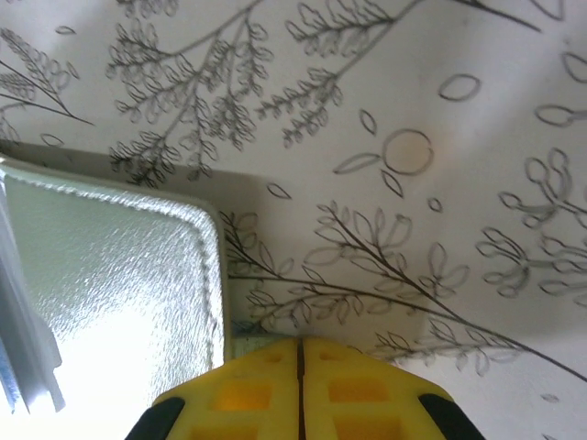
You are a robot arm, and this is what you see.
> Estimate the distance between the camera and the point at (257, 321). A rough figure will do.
~4 inches
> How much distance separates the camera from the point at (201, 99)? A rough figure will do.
~3 inches
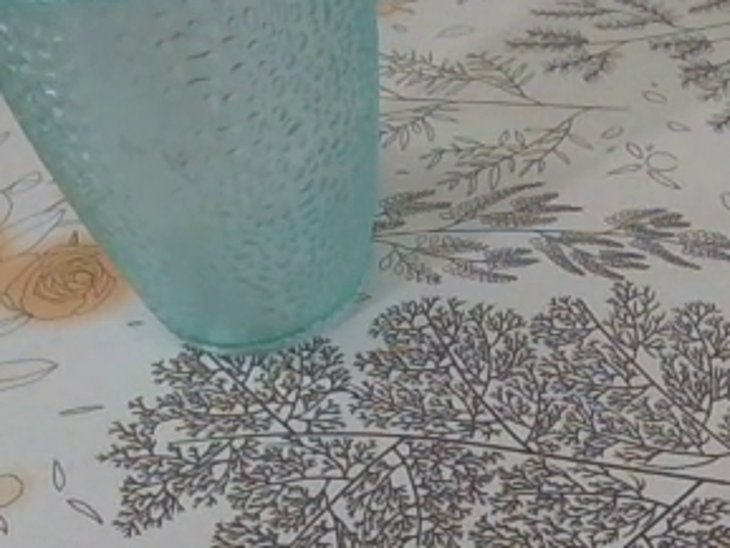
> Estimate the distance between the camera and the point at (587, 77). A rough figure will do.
~12 inches
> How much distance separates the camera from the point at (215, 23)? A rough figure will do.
~6 inches
